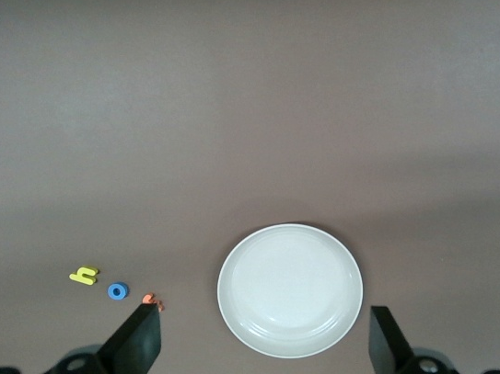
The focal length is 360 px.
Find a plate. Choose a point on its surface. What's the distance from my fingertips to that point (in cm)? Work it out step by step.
Where the fingertips would meet: pixel (267, 313), depth ≈ 16.4 cm
Plate: pixel (290, 283), depth ≈ 50.5 cm
Forward = object depth - fingertip depth = 50.5 - 16.4 = 34.1 cm
Right of the fingertips ≈ 0.9 cm
Down from the fingertips ≈ 8.1 cm
Total distance = √(forward² + right² + down²) = √(34.1² + 0.9² + 8.1²) = 35.1 cm
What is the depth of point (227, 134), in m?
0.472
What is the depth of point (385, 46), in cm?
45.3
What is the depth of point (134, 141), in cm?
47.3
